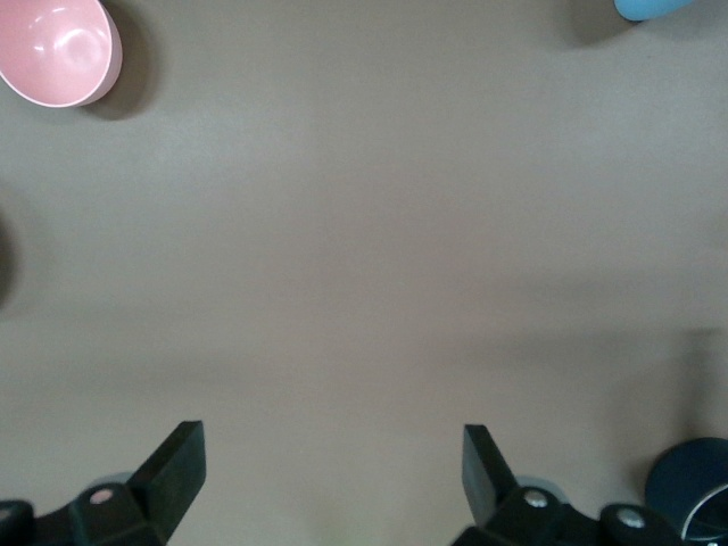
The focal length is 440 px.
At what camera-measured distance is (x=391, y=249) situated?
54.1 centimetres

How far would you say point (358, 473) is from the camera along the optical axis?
1.985 feet

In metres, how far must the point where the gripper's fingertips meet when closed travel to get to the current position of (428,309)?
0.399

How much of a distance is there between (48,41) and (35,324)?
0.353 m

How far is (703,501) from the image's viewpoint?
49.9 centimetres

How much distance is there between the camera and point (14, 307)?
57.9cm

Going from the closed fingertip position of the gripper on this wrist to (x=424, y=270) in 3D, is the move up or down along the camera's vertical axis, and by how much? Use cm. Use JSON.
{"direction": "up", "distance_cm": 6.5}

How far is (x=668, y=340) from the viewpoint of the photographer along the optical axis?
549 millimetres

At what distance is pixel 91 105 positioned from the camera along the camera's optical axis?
0.523 m

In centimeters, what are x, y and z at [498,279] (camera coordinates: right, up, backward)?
(16.2, -0.6, -54.2)

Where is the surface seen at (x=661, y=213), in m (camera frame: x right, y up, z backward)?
(0.350, 0.073, -0.518)

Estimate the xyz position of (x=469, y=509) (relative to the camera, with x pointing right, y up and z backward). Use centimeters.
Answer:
(14.3, -32.7, -60.9)

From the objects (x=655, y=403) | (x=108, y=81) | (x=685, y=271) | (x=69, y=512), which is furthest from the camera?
(x=655, y=403)

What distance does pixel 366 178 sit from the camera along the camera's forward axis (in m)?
0.526

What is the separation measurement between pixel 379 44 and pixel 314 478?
0.562 metres

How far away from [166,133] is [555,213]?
18.75 inches

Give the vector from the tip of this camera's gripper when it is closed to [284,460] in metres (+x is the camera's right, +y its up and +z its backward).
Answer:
(-0.103, -0.197, -0.442)

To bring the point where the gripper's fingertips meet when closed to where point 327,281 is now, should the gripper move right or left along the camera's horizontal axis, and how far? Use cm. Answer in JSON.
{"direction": "left", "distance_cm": 3.9}

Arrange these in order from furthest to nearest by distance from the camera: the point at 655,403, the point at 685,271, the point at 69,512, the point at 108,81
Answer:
the point at 655,403 > the point at 685,271 > the point at 108,81 > the point at 69,512

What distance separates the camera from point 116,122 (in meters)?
0.526

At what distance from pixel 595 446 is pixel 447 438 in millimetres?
197

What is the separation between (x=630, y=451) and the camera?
0.582 meters

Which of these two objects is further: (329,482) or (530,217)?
(329,482)

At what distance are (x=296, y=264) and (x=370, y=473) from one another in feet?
1.006

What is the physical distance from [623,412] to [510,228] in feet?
0.953

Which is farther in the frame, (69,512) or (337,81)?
(337,81)

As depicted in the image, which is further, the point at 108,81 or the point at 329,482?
the point at 329,482
